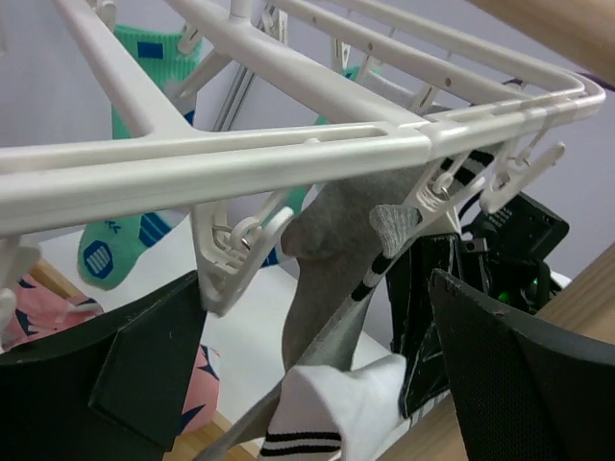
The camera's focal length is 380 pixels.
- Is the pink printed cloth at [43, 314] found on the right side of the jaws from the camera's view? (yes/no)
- No
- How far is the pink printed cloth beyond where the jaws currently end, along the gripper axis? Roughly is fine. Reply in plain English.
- The gripper's remaining advance to be level with the pink printed cloth is 11 centimetres.
